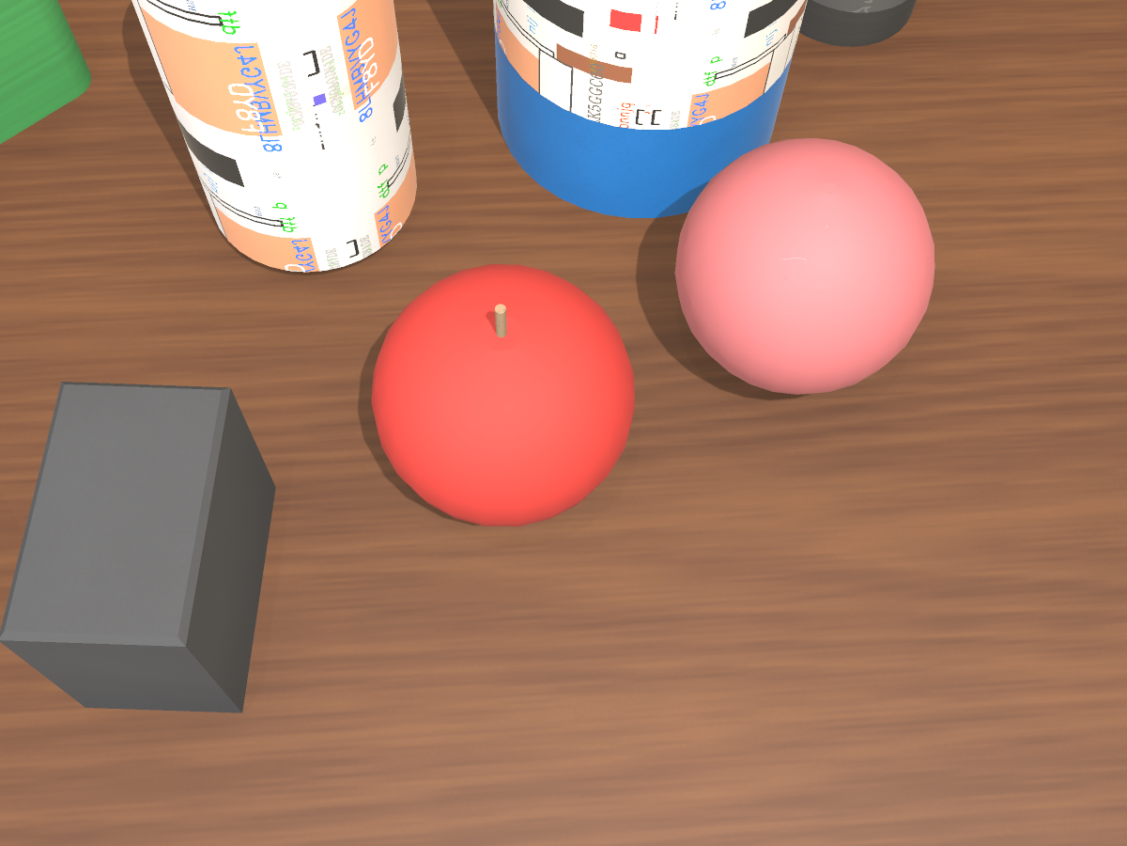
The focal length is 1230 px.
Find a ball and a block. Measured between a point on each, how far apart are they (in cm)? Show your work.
Ball: pixel (805, 266), depth: about 29.1 cm
Block: pixel (144, 549), depth: about 25.8 cm
Gap in the image plane: about 15.8 cm
Depth gap = 29.1 - 25.8 = 3.3 cm
Straight-line distance = sqrt(gap in the image plane^2 + depth gap^2) = sqrt(15.8^2 + 3.3^2) = 16.1 cm
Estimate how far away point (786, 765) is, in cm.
29.8
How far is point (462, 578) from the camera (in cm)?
31.7
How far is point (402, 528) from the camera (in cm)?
32.3
